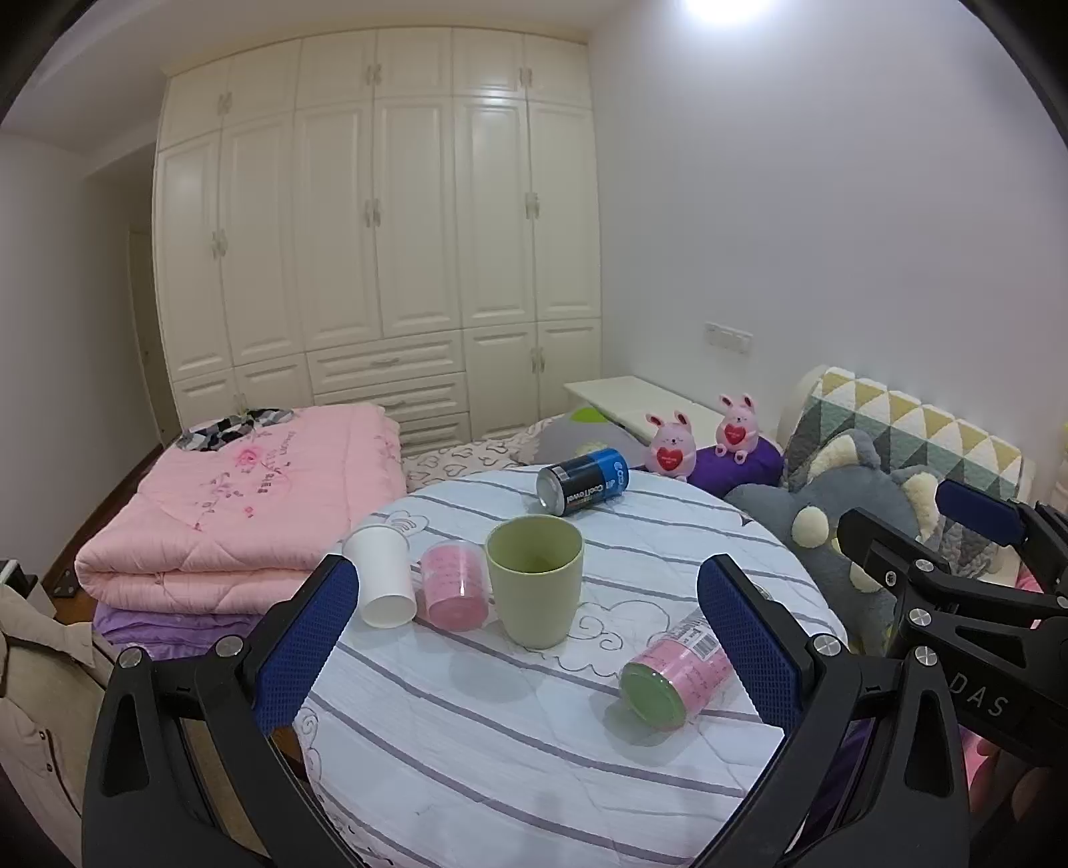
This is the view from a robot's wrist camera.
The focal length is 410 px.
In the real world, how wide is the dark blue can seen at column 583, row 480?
6.4 centimeters or so.

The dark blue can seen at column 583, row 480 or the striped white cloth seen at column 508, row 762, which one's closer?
That's the striped white cloth.

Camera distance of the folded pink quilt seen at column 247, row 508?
80.1 centimeters, roughly.

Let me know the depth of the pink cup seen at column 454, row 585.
33.5 centimeters from the camera.

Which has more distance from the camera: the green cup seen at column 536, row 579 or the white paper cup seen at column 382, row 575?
It's the white paper cup.

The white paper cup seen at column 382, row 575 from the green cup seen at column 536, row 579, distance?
approx 14.9 centimeters

